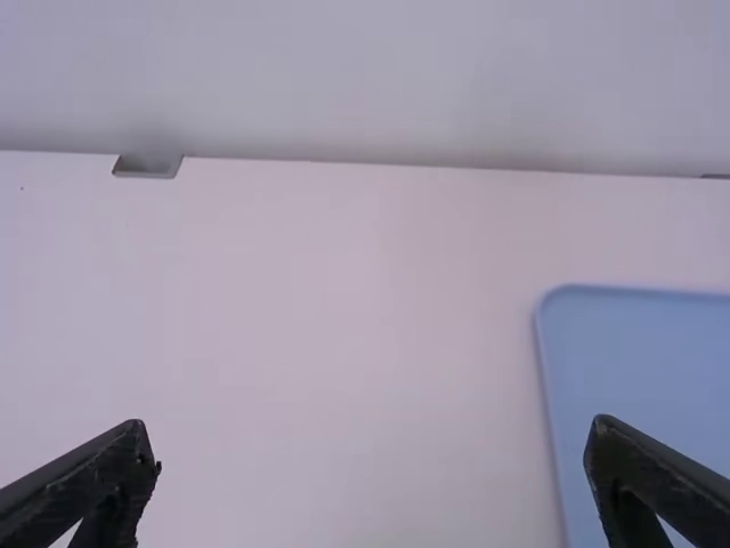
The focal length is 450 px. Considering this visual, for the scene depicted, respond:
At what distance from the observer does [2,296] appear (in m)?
0.36

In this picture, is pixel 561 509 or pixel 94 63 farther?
pixel 94 63

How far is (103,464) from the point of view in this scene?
0.257ft

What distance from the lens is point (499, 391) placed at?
0.32m

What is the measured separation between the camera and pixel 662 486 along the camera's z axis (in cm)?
7.0

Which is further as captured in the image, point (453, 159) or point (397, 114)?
point (453, 159)

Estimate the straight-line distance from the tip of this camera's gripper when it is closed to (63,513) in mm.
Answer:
54

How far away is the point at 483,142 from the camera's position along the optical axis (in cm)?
44.2

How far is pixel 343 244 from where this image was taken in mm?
389

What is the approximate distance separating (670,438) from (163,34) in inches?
19.43

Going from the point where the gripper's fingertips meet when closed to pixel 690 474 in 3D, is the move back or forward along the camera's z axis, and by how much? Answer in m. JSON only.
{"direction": "back", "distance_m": 0.028}

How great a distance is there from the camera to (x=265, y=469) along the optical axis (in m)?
0.29

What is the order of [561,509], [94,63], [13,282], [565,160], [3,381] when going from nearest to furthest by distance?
[561,509]
[3,381]
[13,282]
[94,63]
[565,160]

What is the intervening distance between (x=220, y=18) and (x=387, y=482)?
0.37 metres

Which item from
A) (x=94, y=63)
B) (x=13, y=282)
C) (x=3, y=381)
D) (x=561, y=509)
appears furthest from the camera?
(x=94, y=63)

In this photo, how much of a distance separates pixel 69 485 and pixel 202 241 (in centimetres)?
34.1

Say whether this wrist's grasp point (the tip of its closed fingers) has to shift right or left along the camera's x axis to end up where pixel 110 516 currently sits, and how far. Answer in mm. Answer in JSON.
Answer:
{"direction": "left", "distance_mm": 49}

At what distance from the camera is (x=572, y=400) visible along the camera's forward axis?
1.025 feet

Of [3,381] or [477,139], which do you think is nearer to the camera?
[3,381]

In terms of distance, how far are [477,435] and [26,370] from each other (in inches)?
12.83

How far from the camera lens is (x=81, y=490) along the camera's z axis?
73 mm

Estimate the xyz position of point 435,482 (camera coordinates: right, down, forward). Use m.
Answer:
(0.044, 0.129, 0.284)

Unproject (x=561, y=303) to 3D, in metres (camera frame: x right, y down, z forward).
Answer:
(0.156, 0.019, 0.355)

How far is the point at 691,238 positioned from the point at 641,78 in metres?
0.15

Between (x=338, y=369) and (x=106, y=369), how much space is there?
169mm

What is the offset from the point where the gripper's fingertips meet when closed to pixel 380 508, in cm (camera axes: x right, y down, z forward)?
(0.8, 10.7, 18.1)

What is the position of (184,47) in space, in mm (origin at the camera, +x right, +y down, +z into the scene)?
(-156, -199, 380)
